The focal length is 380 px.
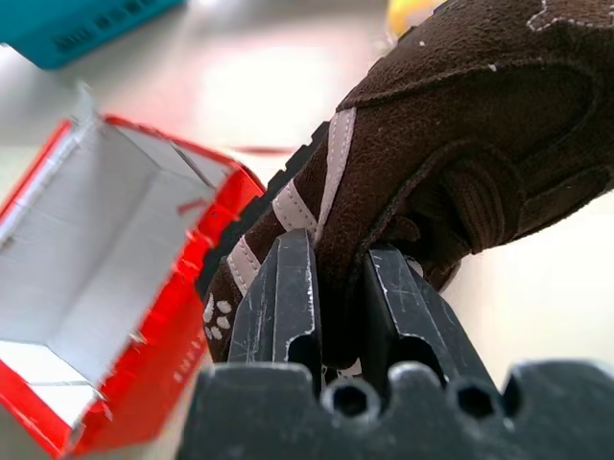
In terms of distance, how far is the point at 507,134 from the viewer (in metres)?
0.083

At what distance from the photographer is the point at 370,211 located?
0.084 metres

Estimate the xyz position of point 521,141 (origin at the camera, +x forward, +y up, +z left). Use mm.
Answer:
(84, 20, -49)

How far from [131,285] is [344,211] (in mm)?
235

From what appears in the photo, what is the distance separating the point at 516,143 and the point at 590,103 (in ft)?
0.049

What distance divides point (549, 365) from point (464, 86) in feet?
0.181

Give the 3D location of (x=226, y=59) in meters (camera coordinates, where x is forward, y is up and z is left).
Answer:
(0.348, 0.157, 0.069)

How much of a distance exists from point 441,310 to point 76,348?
0.922ft

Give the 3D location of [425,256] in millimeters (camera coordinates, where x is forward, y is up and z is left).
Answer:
(95, -7, -31)

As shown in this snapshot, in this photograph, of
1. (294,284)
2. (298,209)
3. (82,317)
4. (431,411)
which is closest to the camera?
(431,411)

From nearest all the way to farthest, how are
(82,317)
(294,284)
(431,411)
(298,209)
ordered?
(431,411)
(294,284)
(298,209)
(82,317)

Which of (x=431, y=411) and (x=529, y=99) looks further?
(x=529, y=99)

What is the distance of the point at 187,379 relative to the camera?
230mm

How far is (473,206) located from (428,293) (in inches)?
1.14

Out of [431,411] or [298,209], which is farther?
[298,209]

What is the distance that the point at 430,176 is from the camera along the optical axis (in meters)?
0.085

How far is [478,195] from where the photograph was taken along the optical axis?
87 mm

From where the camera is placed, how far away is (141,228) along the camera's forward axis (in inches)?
11.50

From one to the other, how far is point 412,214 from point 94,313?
26.2 cm

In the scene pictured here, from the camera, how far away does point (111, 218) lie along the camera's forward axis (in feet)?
0.955

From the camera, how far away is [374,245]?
85 mm

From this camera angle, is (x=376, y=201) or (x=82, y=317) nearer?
(x=376, y=201)

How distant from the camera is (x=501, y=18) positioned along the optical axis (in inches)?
2.96
